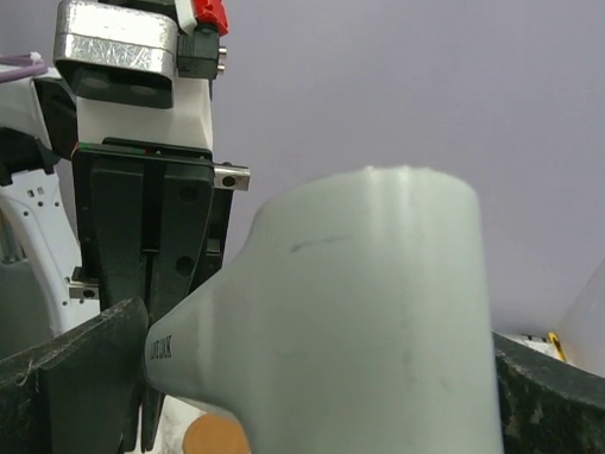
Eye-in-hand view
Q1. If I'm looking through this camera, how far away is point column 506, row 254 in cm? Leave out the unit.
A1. 82.8

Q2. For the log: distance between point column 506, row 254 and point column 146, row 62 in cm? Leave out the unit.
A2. 78.9

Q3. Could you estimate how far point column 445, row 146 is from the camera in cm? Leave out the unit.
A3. 71.8

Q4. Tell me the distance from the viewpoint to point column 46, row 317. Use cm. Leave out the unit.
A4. 73.4

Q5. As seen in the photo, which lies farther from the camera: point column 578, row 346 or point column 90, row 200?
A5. point column 578, row 346

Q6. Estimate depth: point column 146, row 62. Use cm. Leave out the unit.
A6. 17.0

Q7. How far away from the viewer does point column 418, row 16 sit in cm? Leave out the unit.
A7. 61.9

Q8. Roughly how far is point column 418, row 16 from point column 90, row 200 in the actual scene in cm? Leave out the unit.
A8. 54.6

